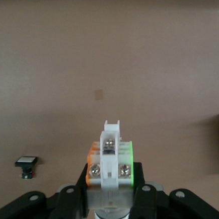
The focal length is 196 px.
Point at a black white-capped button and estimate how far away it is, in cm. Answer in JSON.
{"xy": [27, 162], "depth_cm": 54.2}
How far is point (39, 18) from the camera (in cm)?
55.2
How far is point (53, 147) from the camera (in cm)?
57.3
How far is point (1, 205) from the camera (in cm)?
57.5
